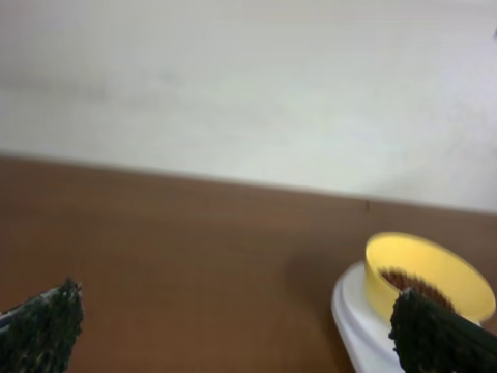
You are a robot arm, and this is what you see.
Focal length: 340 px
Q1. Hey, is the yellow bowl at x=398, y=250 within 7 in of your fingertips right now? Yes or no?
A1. no

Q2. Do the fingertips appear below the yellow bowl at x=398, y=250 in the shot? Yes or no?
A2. yes

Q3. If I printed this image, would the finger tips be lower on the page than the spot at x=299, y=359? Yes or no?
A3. no

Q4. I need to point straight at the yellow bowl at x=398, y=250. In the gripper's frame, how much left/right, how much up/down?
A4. 7.0 in right; 6.4 in down

